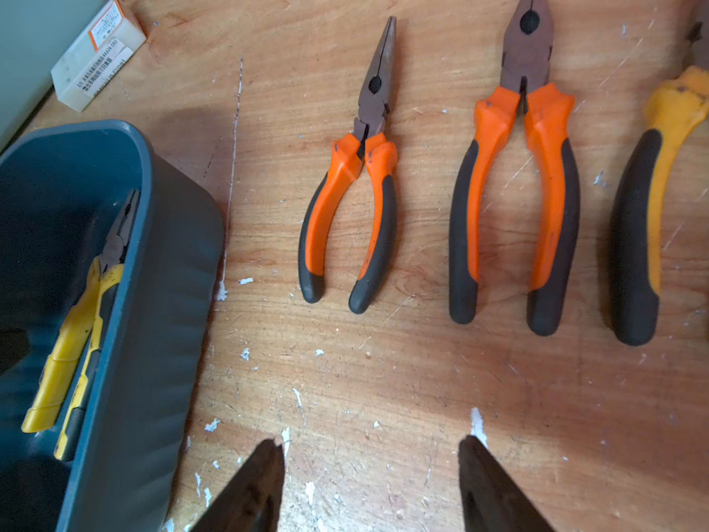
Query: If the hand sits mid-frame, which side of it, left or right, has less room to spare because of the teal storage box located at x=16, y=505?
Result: Left.
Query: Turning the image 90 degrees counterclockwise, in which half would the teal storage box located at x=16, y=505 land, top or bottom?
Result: Bottom.
